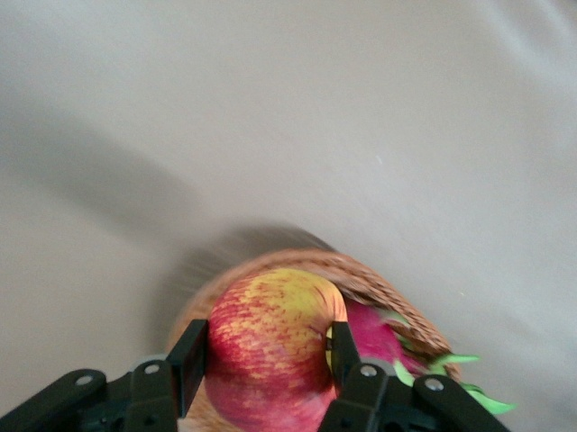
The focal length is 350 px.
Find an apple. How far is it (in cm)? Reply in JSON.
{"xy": [267, 377], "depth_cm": 13.0}
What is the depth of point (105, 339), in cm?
36.6
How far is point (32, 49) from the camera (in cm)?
29.3
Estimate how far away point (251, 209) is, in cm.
36.2
